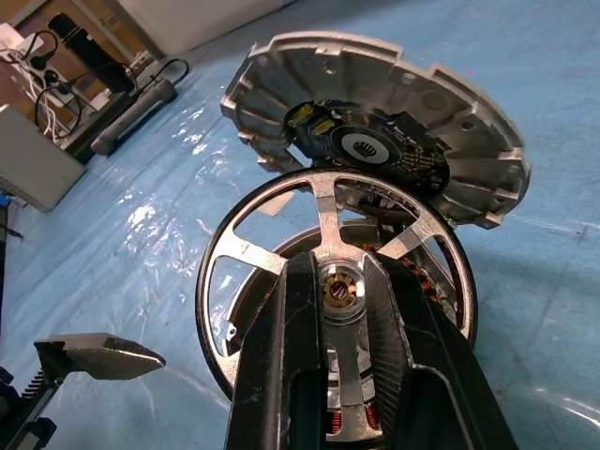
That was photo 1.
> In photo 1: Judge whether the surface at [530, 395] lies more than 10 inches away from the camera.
no
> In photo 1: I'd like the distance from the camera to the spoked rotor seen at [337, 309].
about 3.9 inches
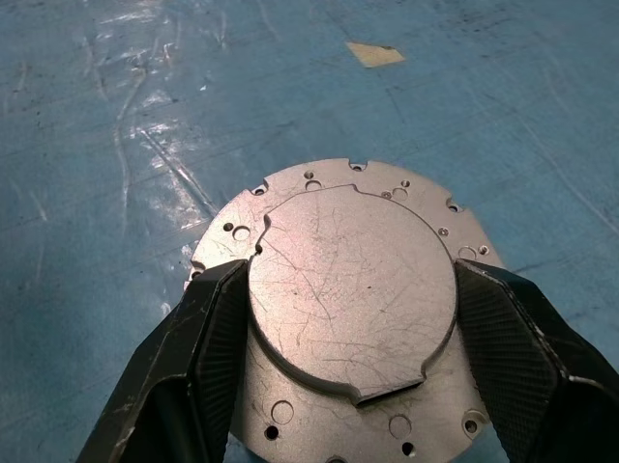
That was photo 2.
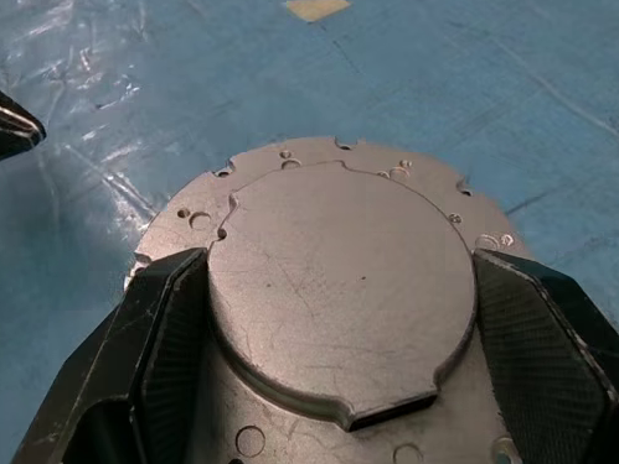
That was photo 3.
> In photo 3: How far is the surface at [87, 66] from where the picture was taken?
about 9.1 inches
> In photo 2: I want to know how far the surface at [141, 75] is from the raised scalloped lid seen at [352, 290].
about 7.2 inches
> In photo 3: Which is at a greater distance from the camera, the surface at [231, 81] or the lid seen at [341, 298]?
the surface at [231, 81]
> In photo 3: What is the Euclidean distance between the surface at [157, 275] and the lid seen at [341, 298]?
about 1.3 inches
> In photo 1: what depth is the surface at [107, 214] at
about 19.3 inches
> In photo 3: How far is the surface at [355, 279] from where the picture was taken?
about 3.7 inches
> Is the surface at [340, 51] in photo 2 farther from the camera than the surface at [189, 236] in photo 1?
no
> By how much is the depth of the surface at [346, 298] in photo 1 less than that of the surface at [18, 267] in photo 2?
1.8 inches
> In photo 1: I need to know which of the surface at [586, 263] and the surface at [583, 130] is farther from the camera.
the surface at [583, 130]
